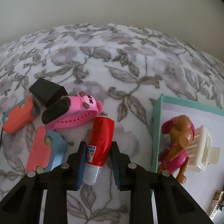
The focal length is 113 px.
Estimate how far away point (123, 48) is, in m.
0.193
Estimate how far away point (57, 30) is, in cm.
27.9
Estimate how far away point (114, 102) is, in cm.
14.7
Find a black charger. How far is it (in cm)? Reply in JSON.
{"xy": [48, 93], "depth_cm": 11.7}
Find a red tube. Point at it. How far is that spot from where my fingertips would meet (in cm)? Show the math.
Where the fingertips would meet: at (98, 146), depth: about 12.9 cm
Red tube: at (100, 138), depth: about 10.9 cm
Ahead = object depth - fingertip depth = 10.9 - 12.9 = -2.0 cm
Right of the fingertips: about 0.2 cm
Down from the fingertips: about -1.4 cm
Distance = sqrt(ahead^2 + right^2 + down^2) = sqrt((-2.0)^2 + 0.2^2 + (-1.4)^2) = 2.4 cm
